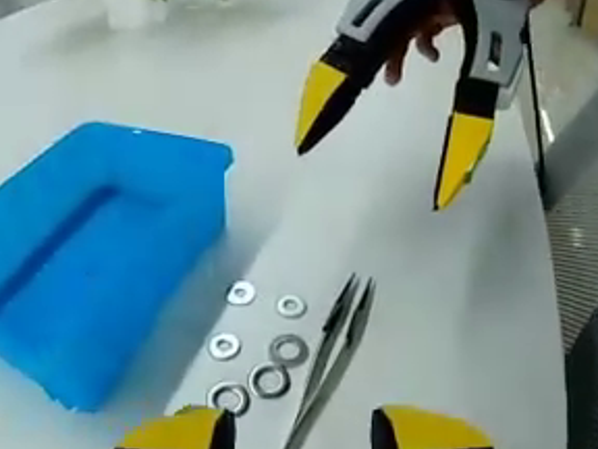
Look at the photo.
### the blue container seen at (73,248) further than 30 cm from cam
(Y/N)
N.

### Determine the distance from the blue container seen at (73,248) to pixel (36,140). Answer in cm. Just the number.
18.2

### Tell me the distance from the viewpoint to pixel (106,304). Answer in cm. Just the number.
16.7

